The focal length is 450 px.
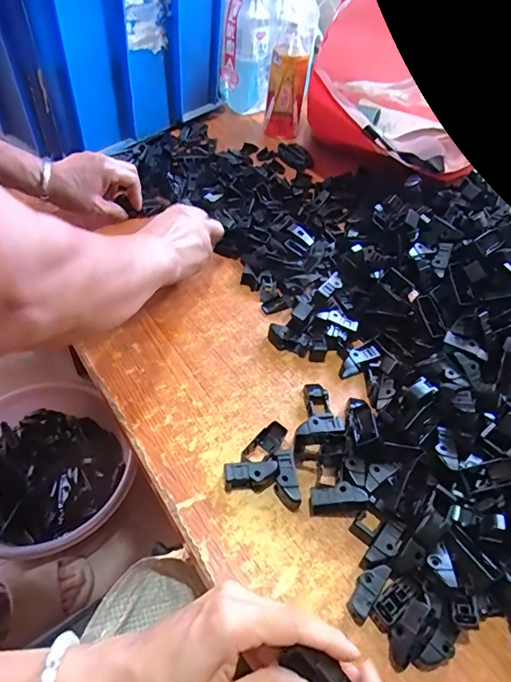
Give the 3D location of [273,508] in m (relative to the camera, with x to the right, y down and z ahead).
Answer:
(0.017, 0.151, 0.400)

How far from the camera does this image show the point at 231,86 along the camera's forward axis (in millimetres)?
849

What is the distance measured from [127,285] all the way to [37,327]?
0.302 ft

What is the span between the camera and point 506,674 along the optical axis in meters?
0.34

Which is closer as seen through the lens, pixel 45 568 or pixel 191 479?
pixel 191 479

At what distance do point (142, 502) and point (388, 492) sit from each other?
65.1 cm

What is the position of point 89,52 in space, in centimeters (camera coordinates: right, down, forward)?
(-21.9, -38.0, 58.6)

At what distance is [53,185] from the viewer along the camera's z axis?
1.780 ft

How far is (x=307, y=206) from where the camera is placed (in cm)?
68.2

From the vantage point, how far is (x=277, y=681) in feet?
0.78

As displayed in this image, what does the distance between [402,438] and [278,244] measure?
307mm

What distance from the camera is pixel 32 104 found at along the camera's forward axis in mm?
602

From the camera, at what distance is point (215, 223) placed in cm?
54.0

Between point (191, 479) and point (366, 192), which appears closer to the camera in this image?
point (191, 479)

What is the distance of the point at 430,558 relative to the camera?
0.35 meters

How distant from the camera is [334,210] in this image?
68.1 cm

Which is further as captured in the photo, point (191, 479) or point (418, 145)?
point (418, 145)

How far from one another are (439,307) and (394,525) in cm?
25.4

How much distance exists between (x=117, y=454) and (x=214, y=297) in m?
0.57

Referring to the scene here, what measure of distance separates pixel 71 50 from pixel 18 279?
1.596 feet

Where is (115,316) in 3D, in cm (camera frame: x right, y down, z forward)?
(-10.4, -1.8, 33.2)

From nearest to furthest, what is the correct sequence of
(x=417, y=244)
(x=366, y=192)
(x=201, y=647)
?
1. (x=201, y=647)
2. (x=417, y=244)
3. (x=366, y=192)

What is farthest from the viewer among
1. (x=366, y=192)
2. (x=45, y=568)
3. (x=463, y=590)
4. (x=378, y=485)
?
(x=45, y=568)
